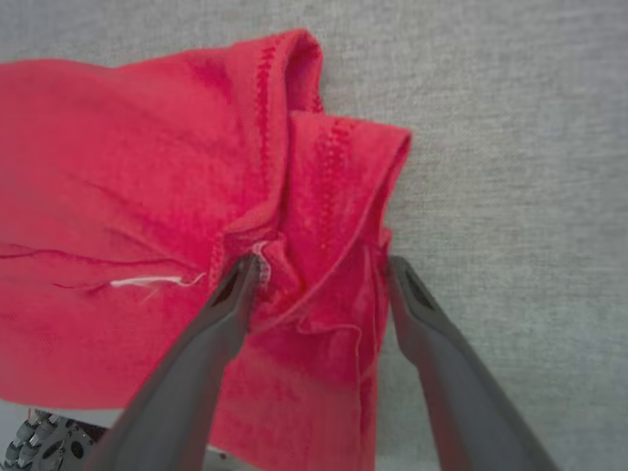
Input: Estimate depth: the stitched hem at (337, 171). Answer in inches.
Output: Its depth is about 3.6in.
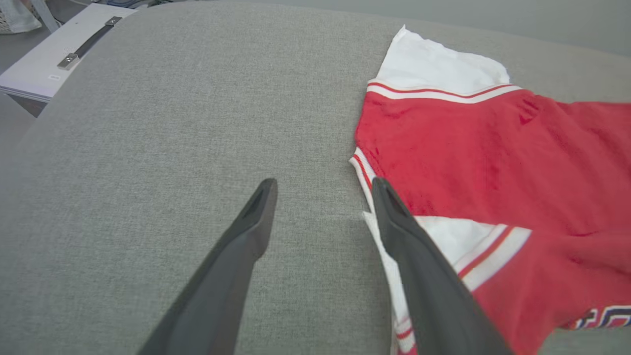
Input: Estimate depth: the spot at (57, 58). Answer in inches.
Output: Its depth is about 19.8in.
